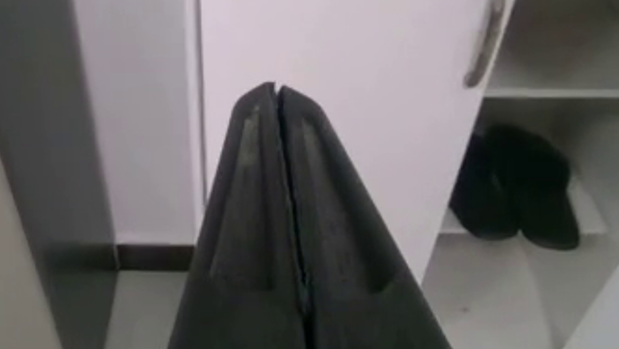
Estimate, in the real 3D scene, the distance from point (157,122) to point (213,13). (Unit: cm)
Straight line: 42.9 centimetres.
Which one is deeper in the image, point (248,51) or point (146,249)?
The farther one is point (146,249).
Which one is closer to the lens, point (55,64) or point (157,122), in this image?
Point (55,64), it seems.
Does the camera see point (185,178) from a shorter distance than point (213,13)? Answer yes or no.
No.
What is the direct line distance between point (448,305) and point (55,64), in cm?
Just about 60.8 centimetres.
